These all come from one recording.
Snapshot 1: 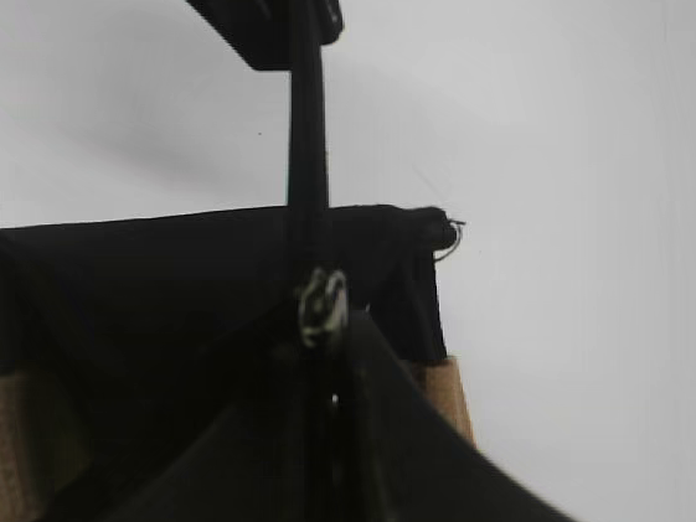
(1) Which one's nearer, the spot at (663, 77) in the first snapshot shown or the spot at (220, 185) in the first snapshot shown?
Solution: the spot at (220, 185) in the first snapshot shown
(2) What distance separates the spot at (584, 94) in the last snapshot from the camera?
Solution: 43.6 cm
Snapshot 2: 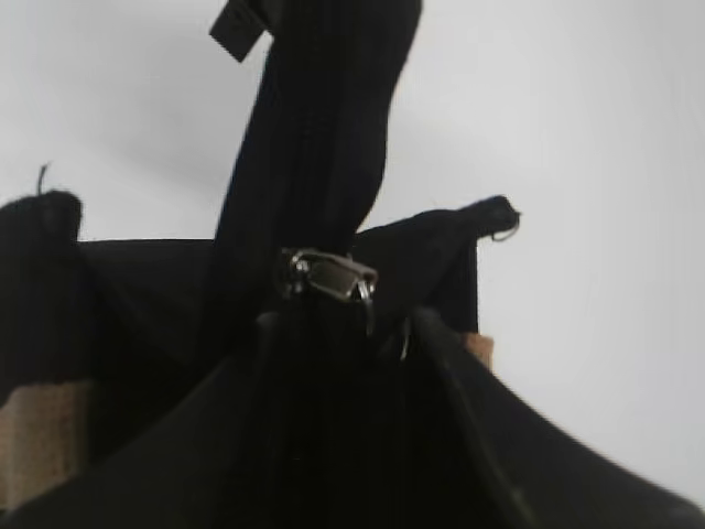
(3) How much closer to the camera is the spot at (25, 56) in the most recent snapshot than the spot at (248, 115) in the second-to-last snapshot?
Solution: 6.2 cm
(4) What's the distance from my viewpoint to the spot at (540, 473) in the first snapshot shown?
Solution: 35.1 cm
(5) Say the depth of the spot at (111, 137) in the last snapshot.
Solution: 26.5 cm
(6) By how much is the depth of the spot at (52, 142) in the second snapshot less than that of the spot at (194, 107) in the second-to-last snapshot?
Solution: 5.5 cm
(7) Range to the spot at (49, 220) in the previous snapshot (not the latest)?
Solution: 26.8 cm
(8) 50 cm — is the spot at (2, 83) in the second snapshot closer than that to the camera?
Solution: yes
